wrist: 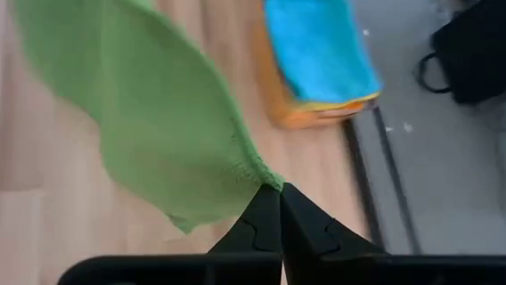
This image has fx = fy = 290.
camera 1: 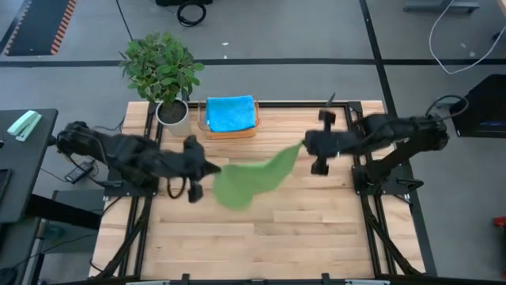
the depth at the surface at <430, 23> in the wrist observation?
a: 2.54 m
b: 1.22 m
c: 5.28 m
a
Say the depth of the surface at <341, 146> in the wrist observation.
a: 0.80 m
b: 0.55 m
b
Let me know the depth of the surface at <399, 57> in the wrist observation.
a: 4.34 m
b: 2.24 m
b
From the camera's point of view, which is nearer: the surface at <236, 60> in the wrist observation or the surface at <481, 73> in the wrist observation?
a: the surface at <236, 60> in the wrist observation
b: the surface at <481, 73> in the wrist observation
a
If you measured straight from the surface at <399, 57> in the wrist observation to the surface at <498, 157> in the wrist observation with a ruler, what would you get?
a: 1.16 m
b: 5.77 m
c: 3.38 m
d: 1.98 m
a
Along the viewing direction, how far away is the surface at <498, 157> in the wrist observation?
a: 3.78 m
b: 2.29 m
b
